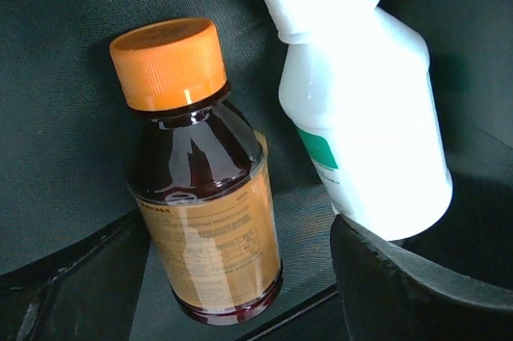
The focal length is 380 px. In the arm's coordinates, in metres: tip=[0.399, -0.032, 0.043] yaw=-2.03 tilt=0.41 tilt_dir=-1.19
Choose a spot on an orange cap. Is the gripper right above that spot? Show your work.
Orange cap: at (169, 65)
Spot straight below the gripper: (238, 219)
Error right in the image ≈ -0.022 m
Error up in the image ≈ 0.069 m
Image right, in the arm's axes = (cos(yaw), sin(yaw)) = (cos(-2.03), sin(-2.03)) = (-0.443, -0.896)
Image up, in the arm's axes = (-sin(yaw), cos(yaw)) = (0.896, -0.443)
Move = error right * image right + error up * image up = -0.022 * (-0.443, -0.896) + 0.069 * (0.896, -0.443) = (0.072, -0.011) m
New position = tip + move = (0.399, -0.032) + (0.072, -0.011) = (0.471, -0.043) m
Distance to move = sqrt(0.072^2 + (-0.011)^2) = 0.073 m
Lined up (within 0.02 m)? 0.073 >= 0.02, so no
